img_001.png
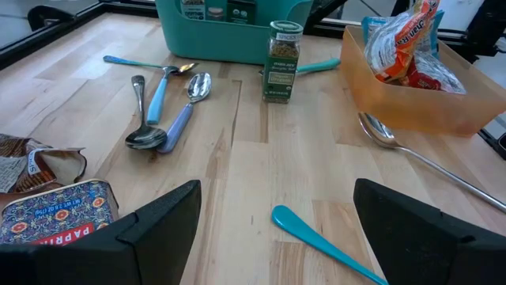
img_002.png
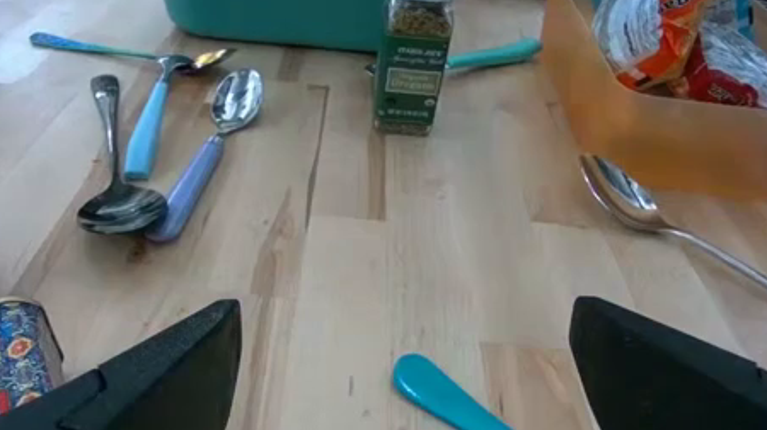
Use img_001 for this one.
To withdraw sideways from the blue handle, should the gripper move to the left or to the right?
right
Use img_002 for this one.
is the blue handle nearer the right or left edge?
left
